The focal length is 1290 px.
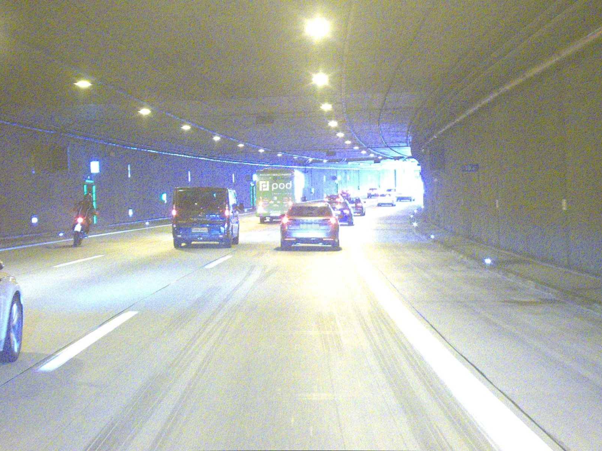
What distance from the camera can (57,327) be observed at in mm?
15263

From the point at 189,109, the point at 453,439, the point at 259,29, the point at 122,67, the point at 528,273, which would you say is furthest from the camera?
the point at 189,109

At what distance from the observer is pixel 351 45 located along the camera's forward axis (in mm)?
30657

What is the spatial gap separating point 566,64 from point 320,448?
17.1m

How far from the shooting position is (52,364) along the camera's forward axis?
1191 centimetres

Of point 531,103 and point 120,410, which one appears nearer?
point 120,410

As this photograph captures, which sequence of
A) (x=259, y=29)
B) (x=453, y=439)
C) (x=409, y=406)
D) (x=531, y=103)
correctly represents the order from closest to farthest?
(x=453, y=439) < (x=409, y=406) < (x=259, y=29) < (x=531, y=103)

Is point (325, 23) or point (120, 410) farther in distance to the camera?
point (325, 23)

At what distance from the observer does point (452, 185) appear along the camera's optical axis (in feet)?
185

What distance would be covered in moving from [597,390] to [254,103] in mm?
38631

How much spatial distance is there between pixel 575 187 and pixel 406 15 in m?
4.75

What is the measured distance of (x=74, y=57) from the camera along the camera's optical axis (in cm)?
3096

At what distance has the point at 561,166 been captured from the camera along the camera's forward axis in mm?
26483

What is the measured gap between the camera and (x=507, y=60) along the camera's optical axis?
96.8ft

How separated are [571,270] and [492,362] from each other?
13475mm

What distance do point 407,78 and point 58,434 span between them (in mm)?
32283

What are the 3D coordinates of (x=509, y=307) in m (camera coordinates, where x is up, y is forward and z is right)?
(-1.18, 18.60, 3.00)

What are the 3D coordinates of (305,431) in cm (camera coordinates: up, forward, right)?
(-135, 847, 3)

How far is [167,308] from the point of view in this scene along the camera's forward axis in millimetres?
18043

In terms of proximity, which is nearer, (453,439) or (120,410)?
(453,439)

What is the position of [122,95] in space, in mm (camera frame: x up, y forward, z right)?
(4268, 42595, -5888)

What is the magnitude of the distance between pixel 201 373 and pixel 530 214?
2070cm

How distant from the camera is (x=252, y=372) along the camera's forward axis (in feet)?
37.6
